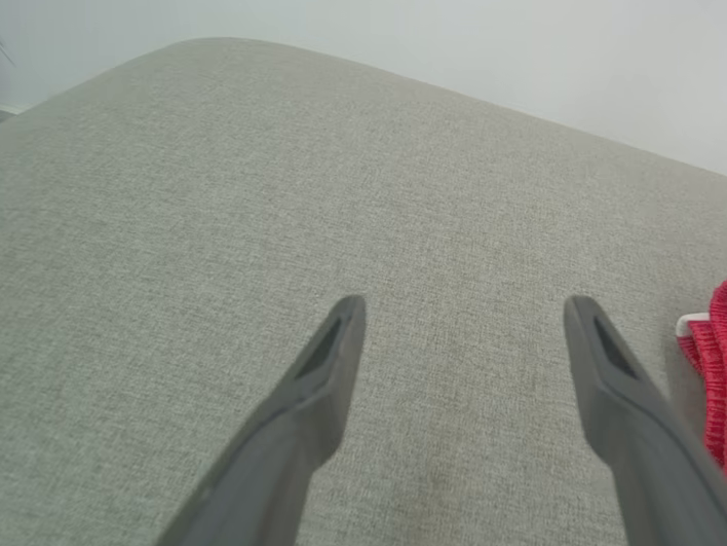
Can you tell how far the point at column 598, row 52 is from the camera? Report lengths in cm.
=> 53 cm.
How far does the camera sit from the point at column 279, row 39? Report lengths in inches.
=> 25 in.
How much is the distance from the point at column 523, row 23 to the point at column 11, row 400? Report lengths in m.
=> 0.56 m.
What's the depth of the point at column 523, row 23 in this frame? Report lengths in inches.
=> 21 in.
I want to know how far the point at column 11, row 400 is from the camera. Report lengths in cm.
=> 19 cm.
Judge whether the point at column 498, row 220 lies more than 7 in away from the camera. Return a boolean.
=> True
